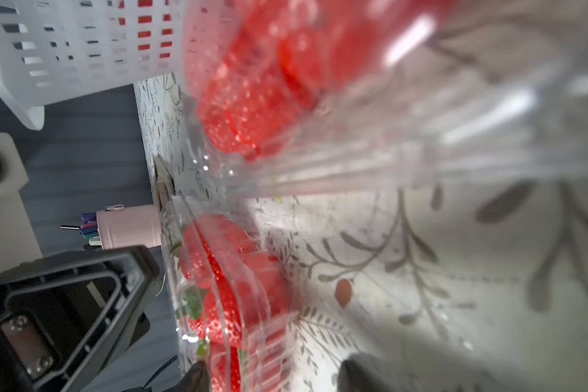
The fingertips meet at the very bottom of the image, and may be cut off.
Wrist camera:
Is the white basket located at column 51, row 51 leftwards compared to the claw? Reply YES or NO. YES
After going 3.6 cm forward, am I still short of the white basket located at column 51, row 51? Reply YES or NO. YES
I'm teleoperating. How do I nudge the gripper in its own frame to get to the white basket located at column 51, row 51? left by 11.2 cm / up by 10.3 cm / forward by 8.7 cm
